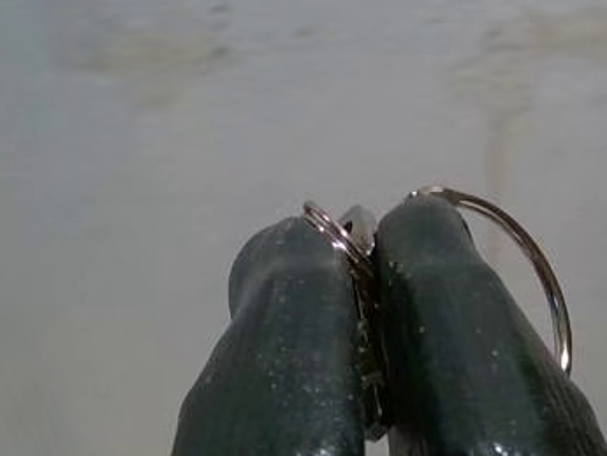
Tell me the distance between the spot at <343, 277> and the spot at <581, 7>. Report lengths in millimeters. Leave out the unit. 402
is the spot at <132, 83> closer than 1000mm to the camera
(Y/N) Y.
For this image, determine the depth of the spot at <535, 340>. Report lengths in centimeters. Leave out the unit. 6.5
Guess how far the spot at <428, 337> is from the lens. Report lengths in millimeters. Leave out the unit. 66
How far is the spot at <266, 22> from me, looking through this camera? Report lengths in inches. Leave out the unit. 17.4
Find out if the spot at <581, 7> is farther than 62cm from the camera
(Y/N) N.
